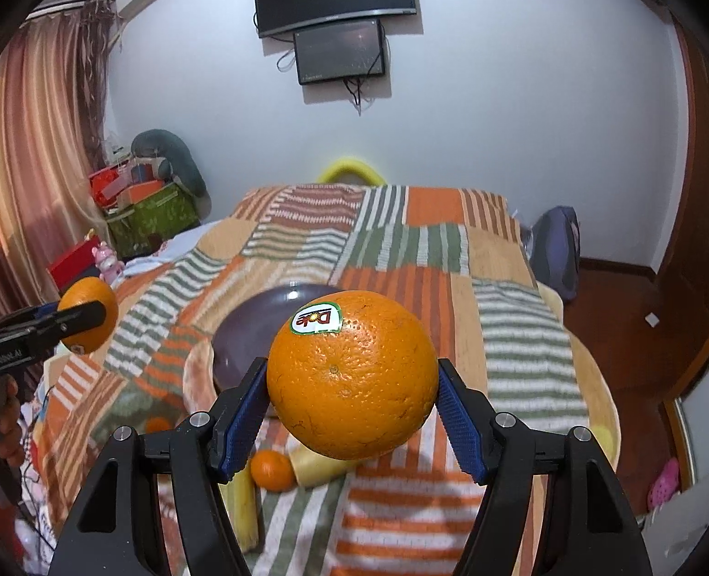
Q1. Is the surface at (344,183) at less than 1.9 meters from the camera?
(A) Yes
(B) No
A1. A

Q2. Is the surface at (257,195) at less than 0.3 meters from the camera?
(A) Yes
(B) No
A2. B

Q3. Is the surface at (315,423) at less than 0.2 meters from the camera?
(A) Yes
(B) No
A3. A

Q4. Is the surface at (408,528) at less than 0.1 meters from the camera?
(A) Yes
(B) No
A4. B

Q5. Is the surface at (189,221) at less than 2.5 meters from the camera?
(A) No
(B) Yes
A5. B

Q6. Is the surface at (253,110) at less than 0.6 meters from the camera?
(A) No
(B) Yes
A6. A

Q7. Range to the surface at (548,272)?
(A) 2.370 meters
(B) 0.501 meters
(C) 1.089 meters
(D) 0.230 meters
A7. C

